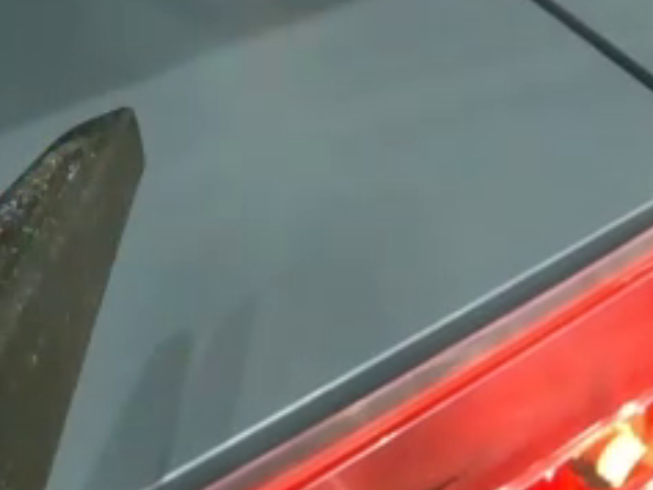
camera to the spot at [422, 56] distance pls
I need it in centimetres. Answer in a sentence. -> The distance between the lens and the spot at [422, 56] is 27.2 centimetres.
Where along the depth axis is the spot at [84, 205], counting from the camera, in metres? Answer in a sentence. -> From where the picture was taken, the spot at [84, 205] is about 0.111 metres away.
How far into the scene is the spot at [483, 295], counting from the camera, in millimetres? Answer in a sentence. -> The z-distance from the camera to the spot at [483, 295] is 216 millimetres.
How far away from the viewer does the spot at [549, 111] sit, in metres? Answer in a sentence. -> The range from the camera to the spot at [549, 111] is 0.255 metres.
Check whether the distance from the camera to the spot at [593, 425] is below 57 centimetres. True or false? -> True
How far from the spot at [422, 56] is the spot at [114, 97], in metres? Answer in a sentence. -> The segment joining the spot at [114, 97] and the spot at [422, 56] has a length of 0.091 metres.
